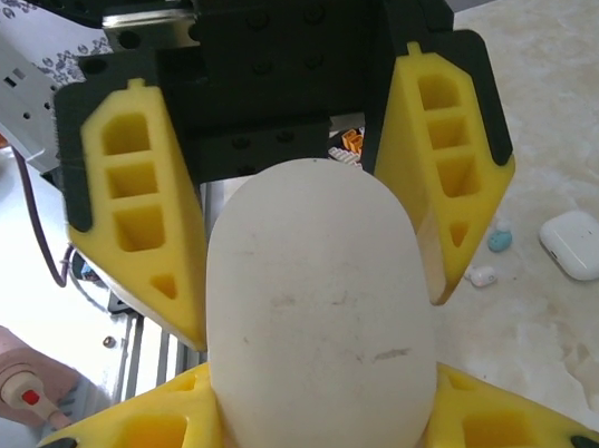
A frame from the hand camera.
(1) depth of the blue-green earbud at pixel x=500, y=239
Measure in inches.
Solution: 14.5
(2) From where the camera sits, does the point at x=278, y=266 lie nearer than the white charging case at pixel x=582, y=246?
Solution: Yes.
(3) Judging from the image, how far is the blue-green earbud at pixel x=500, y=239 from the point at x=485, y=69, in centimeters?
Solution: 28.7
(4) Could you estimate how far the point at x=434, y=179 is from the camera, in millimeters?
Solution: 105
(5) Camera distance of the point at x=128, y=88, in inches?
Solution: 4.3
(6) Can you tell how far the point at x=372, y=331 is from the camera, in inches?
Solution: 2.9
